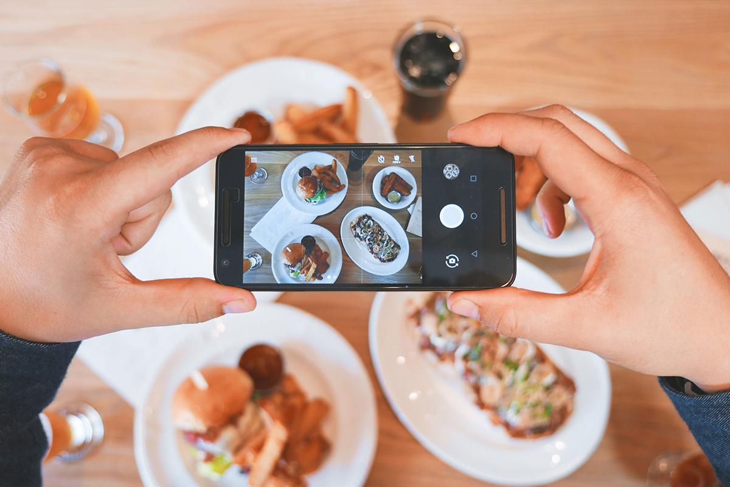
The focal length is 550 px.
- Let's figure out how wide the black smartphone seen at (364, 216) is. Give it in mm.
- 71 millimetres
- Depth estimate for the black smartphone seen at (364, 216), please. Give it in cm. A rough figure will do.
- 27 centimetres
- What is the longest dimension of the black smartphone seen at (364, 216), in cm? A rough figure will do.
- 15 centimetres
